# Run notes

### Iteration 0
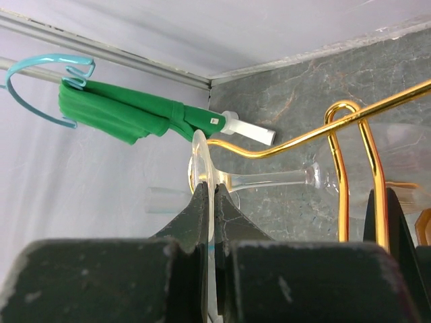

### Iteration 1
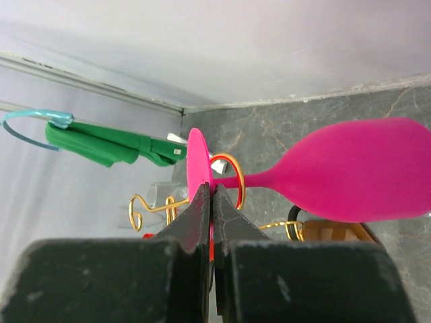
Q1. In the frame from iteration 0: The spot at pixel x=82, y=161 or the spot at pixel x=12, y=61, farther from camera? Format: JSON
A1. {"result": "spot at pixel x=82, y=161"}

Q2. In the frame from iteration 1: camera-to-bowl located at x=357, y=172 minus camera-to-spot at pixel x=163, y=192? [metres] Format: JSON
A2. {"result_m": -0.403}

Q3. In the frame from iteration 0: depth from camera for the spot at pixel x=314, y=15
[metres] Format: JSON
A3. {"result_m": 0.357}

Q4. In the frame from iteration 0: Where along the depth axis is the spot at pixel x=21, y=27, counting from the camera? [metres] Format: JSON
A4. {"result_m": 0.597}

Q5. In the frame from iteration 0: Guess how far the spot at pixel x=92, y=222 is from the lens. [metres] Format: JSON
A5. {"result_m": 0.740}

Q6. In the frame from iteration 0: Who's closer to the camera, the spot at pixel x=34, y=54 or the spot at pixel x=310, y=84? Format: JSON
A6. {"result": "spot at pixel x=310, y=84"}

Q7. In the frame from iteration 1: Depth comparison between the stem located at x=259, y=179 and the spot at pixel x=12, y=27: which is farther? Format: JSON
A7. {"result": "spot at pixel x=12, y=27"}

